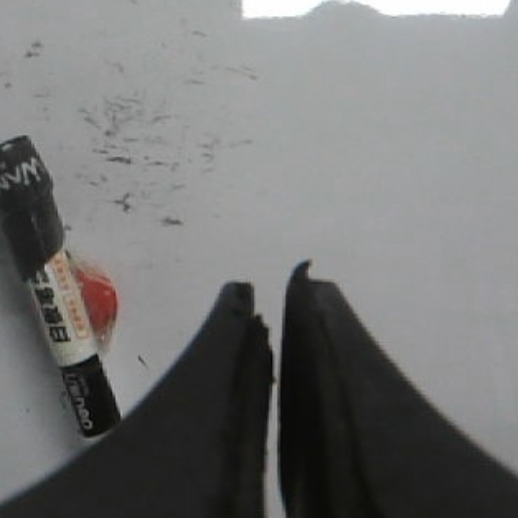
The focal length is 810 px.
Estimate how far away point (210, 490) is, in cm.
6.5
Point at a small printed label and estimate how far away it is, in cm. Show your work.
Pixel: (56, 291)
Edges: (46, 264), (78, 361)
Size in pixels = √((78 - 46)² + (361 - 264)²) = 102 px
Actual size ≈ 3.6 cm
Distance = focal length · actual size / size in pixels = 810 · 3.6 / 102 = 28.6 cm
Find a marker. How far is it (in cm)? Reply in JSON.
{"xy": [12, 167], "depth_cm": 27.1}
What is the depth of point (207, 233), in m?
0.31
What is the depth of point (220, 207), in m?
0.31
